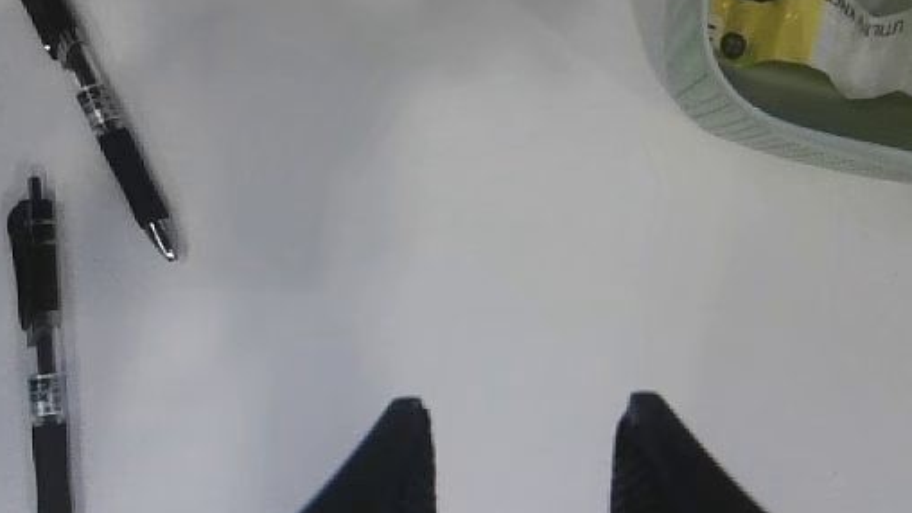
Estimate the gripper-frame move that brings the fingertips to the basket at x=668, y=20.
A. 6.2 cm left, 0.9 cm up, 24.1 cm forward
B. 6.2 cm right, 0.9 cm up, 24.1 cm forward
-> B
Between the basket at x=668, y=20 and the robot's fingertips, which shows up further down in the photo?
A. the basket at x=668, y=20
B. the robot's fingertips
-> B
